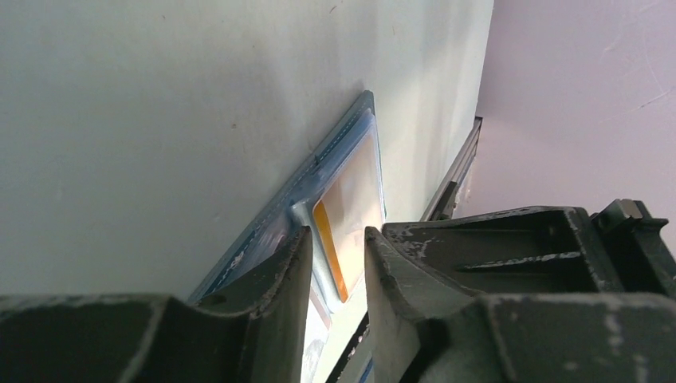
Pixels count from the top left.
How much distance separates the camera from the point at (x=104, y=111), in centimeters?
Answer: The camera is 7.4 centimeters from the point at (x=104, y=111).
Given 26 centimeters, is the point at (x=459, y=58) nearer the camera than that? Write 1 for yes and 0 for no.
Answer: 0
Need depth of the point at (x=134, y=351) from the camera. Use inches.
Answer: Looks like 1.2 inches.
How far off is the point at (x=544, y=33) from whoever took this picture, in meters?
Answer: Looks like 0.528 meters.
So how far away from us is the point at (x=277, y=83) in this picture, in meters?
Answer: Estimated at 0.122 meters.
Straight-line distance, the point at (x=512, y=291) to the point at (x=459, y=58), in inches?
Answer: I get 12.0 inches.
